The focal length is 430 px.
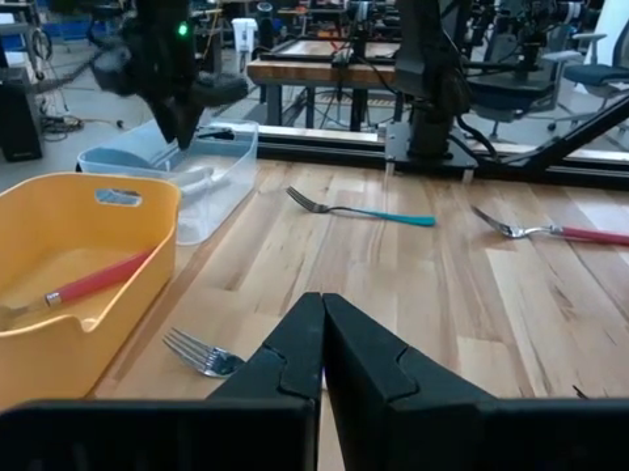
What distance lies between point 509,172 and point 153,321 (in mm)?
511

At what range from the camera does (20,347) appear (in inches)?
8.03

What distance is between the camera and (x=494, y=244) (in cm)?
45.5

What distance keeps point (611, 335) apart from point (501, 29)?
196.7 centimetres

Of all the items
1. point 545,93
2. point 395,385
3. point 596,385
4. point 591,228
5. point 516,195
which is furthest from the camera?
point 545,93

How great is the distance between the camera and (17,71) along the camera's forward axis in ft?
9.73

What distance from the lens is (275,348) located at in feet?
0.23

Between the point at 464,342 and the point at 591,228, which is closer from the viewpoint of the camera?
the point at 464,342

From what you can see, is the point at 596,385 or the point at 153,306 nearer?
the point at 596,385

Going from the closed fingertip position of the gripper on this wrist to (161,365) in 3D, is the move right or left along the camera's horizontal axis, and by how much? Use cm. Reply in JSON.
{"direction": "left", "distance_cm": 10.8}

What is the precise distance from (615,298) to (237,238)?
35.0 cm

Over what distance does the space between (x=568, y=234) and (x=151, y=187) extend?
433 mm

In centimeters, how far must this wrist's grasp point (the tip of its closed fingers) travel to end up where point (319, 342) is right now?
3.4

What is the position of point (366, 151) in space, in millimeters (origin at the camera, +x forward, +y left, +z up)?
(654, -77, 128)

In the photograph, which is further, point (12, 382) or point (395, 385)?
point (12, 382)

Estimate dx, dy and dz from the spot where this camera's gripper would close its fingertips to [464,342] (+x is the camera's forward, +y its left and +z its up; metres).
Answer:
(0.214, -0.109, -0.060)

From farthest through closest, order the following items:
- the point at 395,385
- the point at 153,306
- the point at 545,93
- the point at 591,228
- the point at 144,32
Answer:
the point at 545,93
the point at 591,228
the point at 144,32
the point at 153,306
the point at 395,385

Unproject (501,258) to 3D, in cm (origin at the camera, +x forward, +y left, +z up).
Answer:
(43.2, -18.4, -2.3)

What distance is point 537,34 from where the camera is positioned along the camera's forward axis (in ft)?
5.06

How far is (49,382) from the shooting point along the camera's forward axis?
0.751ft

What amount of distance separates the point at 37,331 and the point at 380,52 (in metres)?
1.68

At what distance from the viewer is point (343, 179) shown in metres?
0.59

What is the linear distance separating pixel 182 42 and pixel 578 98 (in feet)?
13.63

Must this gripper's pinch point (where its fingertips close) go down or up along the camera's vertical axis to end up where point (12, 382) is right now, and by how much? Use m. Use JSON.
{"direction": "down", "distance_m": 0.061}

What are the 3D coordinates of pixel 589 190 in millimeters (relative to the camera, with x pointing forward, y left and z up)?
(594, -368, 61)

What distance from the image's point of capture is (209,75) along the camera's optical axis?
16.23 inches

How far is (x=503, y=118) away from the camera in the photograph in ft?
8.61
